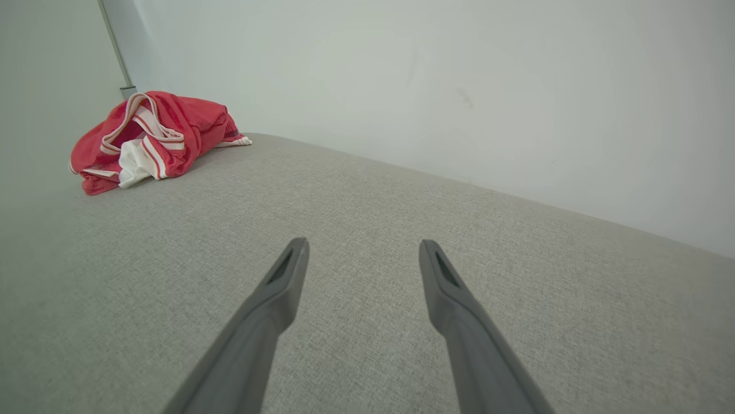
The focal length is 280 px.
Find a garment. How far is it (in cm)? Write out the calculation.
Pixel: (162, 128)
Opposite edges: (133, 94), (170, 177)
Span in the image = √((170 − 133)² + (177 − 94)²) = 91 px
Real span ≈ 11.7 cm
Distance from the camera = focal length × real span ÷ span in the image = 280 × 11.7 ÷ 91 = 36.0 cm
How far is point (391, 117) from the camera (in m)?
0.580
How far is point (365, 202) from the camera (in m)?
0.299
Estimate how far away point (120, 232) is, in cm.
26.5
